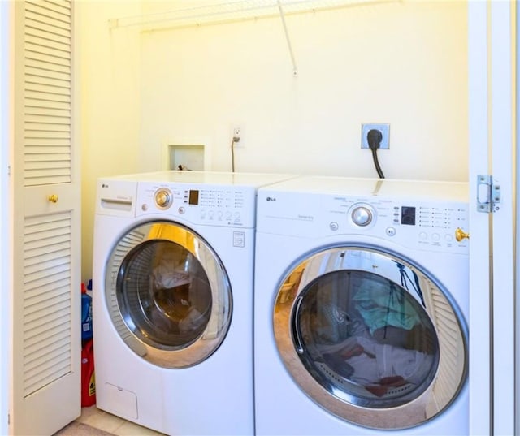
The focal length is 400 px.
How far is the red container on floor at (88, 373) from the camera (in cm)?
170.2
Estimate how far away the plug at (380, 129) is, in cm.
174.0
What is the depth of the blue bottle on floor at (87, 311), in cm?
173.8
